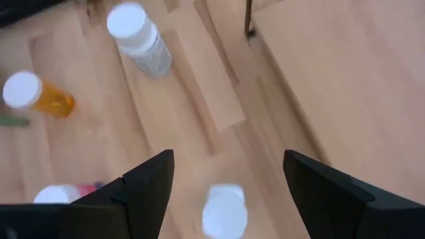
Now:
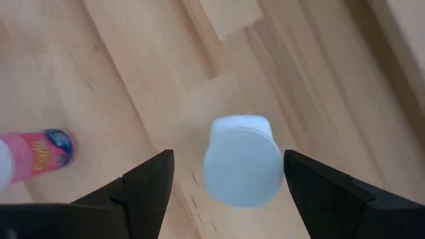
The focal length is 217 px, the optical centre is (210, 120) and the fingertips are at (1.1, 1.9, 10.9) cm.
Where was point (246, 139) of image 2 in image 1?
[228, 199]
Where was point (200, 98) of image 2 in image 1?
[202, 169]
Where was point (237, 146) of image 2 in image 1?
[223, 203]
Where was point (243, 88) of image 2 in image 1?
[231, 165]
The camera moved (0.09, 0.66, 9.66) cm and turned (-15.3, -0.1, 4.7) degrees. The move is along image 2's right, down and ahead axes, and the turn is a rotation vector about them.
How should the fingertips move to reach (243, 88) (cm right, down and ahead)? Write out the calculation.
Same point in image 1: (231, 165)
Lens distortion: small, but the point shifts too little to triangulate reliably
Depth ≈ 18.6 cm
Right of the camera = (x - centre x) × depth / focal length = (243 - 210) × 18.6 / 217 = 2.8 cm
Down from the camera = (y - centre y) × depth / focal length = (88 - 120) × 18.6 / 217 = -2.7 cm
From the fingertips = (right, down, depth) - fingertips = (2.8, -2.7, 18.6) - (1.1, 1.9, 10.9) = (1.7, -4.6, 7.7) cm
If I closed now, would that point be between the fingertips? no
